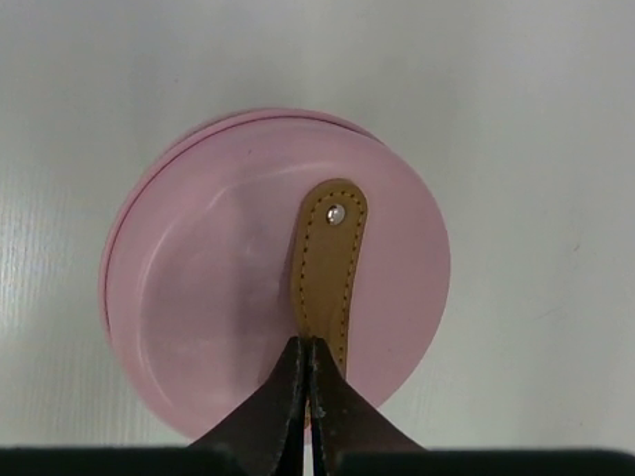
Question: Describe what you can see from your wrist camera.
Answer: A round pink object with a brown stitched strap rests on a plain, pale surface. The strap is fixed with a shiny metal rivet. My dark gripper fingers reach in from the bottom edge, overlapping the strap's lower part.

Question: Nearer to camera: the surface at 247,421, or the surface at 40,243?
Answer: surface at 247,421

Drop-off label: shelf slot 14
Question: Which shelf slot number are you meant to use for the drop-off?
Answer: The drop-off is shelf slot 14.

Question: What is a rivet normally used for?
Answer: Fastening pieces of material together.

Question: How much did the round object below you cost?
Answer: Can't tell from the photo.

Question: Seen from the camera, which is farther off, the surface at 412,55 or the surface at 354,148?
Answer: surface at 412,55

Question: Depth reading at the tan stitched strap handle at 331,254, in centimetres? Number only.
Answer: 15.2

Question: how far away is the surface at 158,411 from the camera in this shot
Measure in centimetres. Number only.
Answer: 15.3

